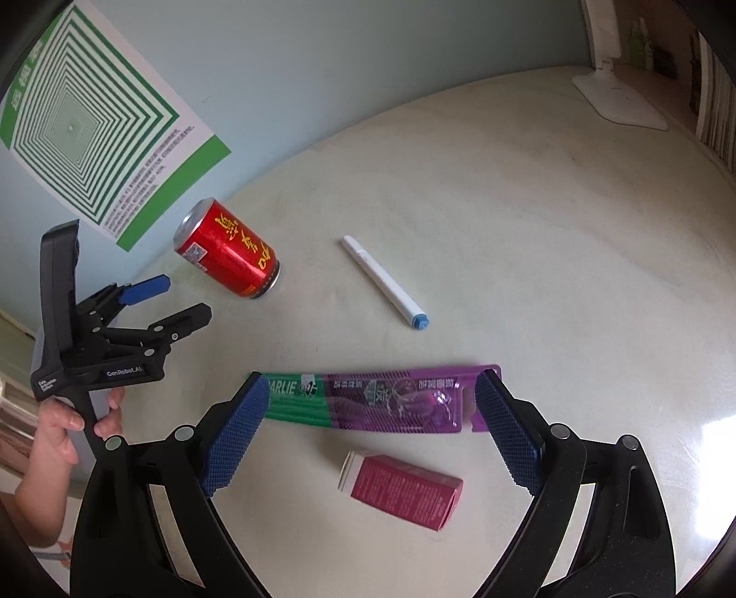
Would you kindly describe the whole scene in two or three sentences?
A pale table against a light blue wall holds a red drink can, a white marker with a blue end, a green and purple toothbrush package and a small pink box. A green and white poster with a pattern of nested lines is on the wall, and a white stand sits at the far end of the table. Black gripper fingers with blue pads frame the bottom of the view, and a hand holds a second gripper on the left.
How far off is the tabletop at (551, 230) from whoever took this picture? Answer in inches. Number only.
7.3
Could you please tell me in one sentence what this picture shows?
A gripper with blue pads reaches over a pale tabletop holding several small items, while a person holds another gripper at the left.
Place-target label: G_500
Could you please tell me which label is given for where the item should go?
G_500
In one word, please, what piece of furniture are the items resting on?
Table
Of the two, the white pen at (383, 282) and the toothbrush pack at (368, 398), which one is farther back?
white pen
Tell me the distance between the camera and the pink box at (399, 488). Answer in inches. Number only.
5.1
